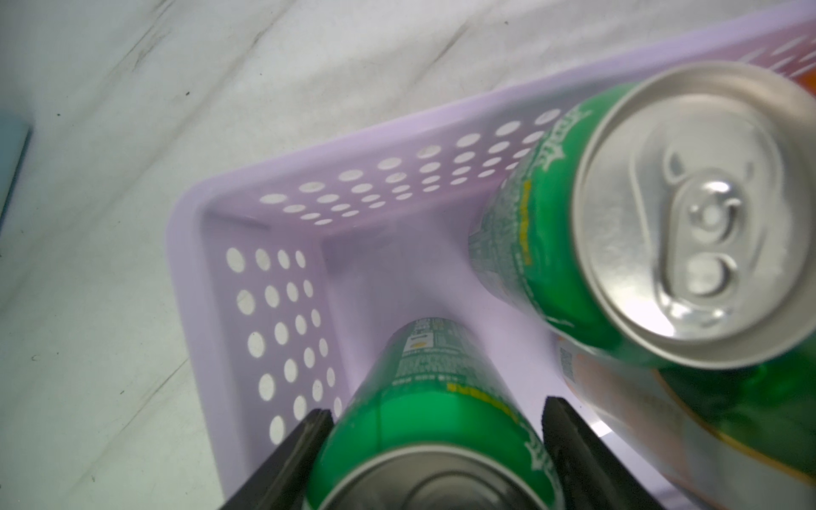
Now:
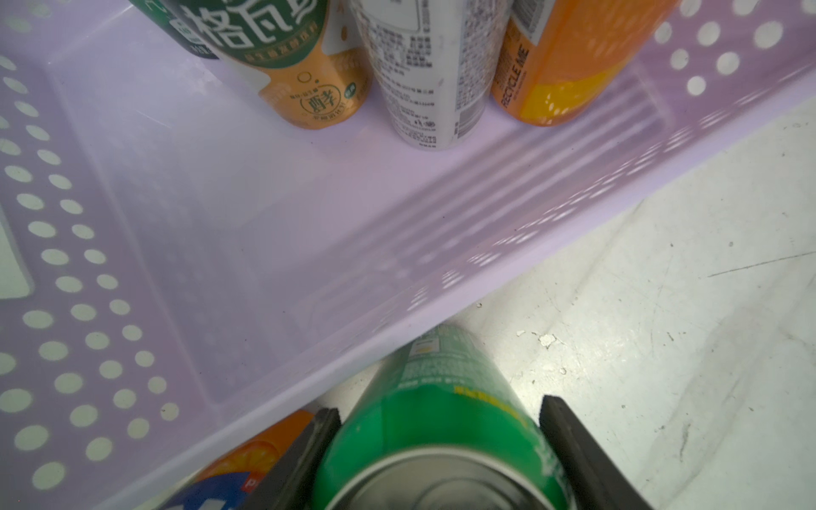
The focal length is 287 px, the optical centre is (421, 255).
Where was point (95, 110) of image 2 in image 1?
[360, 307]
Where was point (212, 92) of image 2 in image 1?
[488, 328]
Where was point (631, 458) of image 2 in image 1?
out of view
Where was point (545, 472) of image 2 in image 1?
on the gripper
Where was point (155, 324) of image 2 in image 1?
out of view
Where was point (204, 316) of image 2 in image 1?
out of view
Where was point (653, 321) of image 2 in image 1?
out of view
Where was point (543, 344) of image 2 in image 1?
out of view
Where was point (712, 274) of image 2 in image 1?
out of view
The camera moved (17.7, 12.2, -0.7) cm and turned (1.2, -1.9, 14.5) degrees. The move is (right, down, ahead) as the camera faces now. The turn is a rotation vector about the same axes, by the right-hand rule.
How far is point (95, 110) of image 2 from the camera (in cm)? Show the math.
Same point in image 1: (360, 307)
Lens distortion: small, but non-square pixels can throw off triangulation
Estimated depth ≈ 17.4 cm
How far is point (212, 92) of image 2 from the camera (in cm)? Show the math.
Same point in image 1: (488, 328)
Lens distortion: small, but non-square pixels can throw off triangulation
Estimated depth ≈ 16.9 cm
